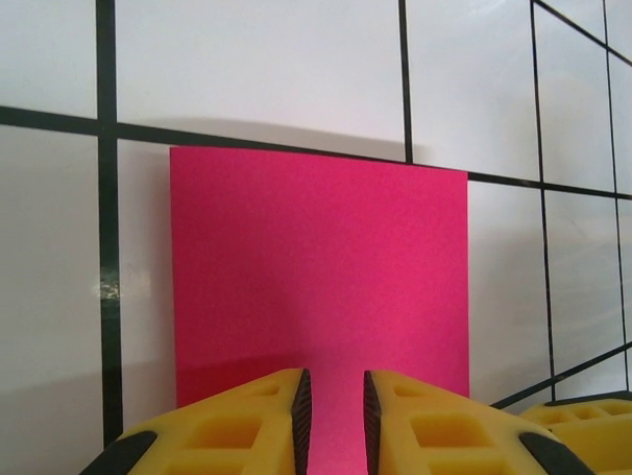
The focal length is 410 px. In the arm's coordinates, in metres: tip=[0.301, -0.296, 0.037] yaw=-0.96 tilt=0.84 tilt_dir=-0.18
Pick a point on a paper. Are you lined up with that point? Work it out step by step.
Paper: pixel (323, 264)
Going straight down, the gripper lands at: (274, 367)
Gap right in the image ~ 0.005 m
Gap up in the image ~ 0.028 m
Image right, in the arm's axes = (cos(yaw), sin(yaw)) = (cos(-0.96), sin(-0.96)) = (0.574, -0.819)
Image up, in the arm's axes = (-sin(yaw), cos(yaw)) = (0.819, 0.574)
Move = gap right * image right + gap up * image up = 0.005 * (0.574, -0.819) + 0.028 * (0.819, 0.574) = (0.026, 0.012) m
Goal = tip + move = (0.301, -0.296) + (0.026, 0.012) = (0.327, -0.284) m
Length of the move = sqrt(0.026**2 + 0.012**2) = 0.029 m
Lined up (within 0.02 m)? 0.029 >= 0.02, so no
